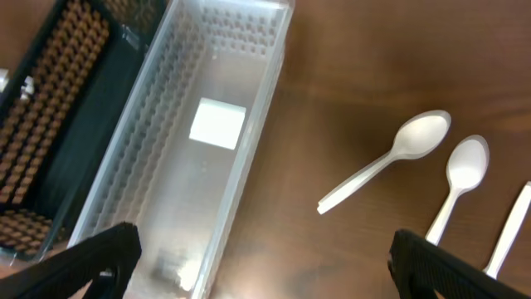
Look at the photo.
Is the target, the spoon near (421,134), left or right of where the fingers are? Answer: Confirmed: right.
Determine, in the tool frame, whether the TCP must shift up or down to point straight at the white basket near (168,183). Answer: It's down.
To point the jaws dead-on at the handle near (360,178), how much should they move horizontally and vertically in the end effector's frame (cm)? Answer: Move the gripper 10.8 centimeters to the right and 8.4 centimeters down.
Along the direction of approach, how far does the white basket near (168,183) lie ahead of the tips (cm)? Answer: Something like 20.2 centimeters.
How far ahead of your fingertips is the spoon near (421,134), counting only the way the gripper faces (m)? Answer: Around 0.206 meters to go.
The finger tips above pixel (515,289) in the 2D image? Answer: Yes.
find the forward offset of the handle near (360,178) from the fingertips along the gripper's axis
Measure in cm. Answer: That'd be 18.8 centimeters.
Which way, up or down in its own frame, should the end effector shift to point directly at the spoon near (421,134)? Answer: In the gripper's frame, pointing straight at the spoon near (421,134) requires the gripper to move down.
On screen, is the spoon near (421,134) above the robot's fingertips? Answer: Yes.
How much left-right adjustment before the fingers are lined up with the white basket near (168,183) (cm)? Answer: 11.4 centimeters to the left.
